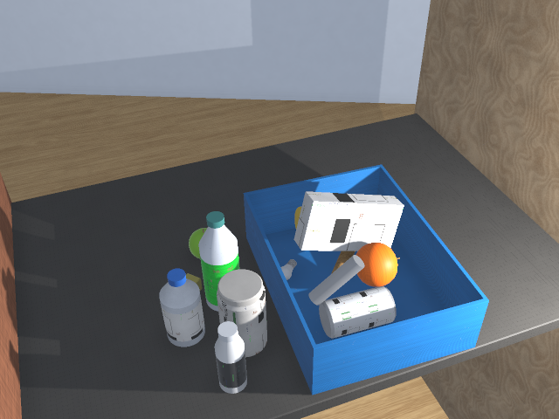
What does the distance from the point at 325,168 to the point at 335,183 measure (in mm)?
219

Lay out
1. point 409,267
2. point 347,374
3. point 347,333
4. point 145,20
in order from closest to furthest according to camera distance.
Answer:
point 347,374 < point 347,333 < point 409,267 < point 145,20

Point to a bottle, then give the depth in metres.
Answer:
(217, 255), 1.027 metres

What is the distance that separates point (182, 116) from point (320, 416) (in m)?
1.99

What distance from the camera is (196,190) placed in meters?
1.40

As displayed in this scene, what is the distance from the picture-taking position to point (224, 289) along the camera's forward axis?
965 millimetres

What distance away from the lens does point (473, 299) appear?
1.00 meters

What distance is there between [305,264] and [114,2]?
2521mm

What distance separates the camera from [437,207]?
4.401 ft

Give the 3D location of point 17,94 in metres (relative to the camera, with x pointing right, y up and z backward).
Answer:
(-1.564, 0.685, -3.602)

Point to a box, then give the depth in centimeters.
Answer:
(346, 221), 106.8 centimeters

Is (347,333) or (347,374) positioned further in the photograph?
(347,333)

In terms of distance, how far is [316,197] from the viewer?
104.2 centimetres

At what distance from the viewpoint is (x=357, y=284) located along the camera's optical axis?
1.16 m

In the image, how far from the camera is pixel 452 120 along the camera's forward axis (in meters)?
1.50

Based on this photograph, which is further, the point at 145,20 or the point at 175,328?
the point at 145,20

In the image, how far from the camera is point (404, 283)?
116.1cm

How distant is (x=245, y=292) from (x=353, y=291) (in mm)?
270

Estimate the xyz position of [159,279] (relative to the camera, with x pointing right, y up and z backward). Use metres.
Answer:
(-0.235, -0.138, -1.183)
